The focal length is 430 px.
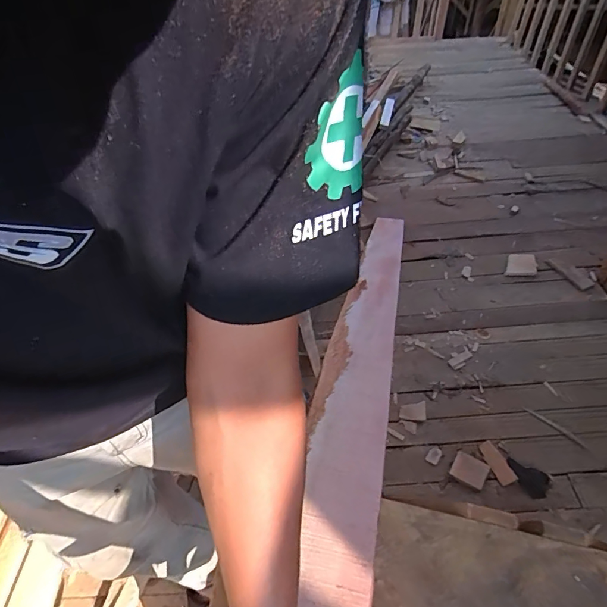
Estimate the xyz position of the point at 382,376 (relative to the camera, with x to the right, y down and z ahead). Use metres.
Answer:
(0.132, 0.121, 0.709)

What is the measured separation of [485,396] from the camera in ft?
4.254

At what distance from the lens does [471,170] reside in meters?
2.221

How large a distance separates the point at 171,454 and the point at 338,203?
15.58 inches

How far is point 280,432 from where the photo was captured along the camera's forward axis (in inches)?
11.55

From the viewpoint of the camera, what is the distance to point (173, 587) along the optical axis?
987mm

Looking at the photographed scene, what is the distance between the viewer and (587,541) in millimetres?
467

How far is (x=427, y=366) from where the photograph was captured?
4.483 feet

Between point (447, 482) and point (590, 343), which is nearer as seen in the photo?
point (447, 482)

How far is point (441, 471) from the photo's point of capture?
1154mm

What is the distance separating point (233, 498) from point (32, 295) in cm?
17.4

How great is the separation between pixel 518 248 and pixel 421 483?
3.613 ft

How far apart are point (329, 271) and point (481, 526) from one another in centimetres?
39.4

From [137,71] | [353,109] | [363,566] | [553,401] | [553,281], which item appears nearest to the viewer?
[137,71]

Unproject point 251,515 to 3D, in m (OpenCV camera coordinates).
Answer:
(-0.034, 0.139, 0.281)

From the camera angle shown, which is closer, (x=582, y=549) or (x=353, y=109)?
(x=353, y=109)

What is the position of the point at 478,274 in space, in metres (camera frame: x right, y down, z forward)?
(0.680, -0.115, 1.661)

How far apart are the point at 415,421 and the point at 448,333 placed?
0.370 meters

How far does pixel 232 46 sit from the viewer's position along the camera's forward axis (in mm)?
169

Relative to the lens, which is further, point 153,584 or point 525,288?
point 525,288

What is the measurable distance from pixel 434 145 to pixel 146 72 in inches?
97.03

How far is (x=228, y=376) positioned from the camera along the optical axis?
273mm

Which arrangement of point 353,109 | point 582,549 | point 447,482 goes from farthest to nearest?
point 447,482, point 582,549, point 353,109
